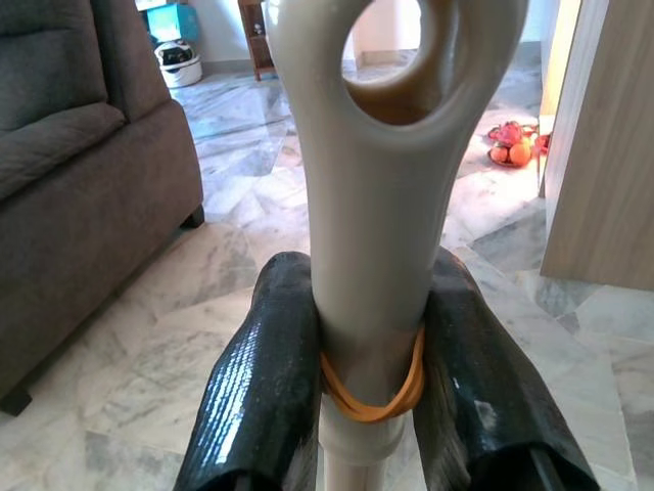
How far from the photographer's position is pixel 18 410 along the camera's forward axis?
1037mm

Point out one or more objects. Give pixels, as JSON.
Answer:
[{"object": "broom handle", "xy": [368, 205]}]

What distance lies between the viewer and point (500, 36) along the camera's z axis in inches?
3.16

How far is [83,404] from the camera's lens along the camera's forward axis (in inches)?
40.74

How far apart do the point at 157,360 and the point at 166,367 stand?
0.040 m

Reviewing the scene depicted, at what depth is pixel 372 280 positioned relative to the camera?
0.065 m

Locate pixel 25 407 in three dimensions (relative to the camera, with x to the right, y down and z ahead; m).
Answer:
(-0.765, 0.412, 1.049)

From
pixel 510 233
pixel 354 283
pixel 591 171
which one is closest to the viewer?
pixel 354 283

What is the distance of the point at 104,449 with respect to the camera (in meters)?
0.933

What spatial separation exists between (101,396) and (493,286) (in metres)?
1.055

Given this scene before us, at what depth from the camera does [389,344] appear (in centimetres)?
7.1

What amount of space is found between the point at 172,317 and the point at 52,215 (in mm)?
424

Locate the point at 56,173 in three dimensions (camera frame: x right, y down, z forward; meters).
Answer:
(-0.634, -0.163, 0.967)

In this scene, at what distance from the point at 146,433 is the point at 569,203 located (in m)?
1.107

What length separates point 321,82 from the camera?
81 mm

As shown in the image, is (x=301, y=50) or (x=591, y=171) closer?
(x=301, y=50)

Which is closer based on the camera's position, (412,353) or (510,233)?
(412,353)

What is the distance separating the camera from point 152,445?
92.2 cm
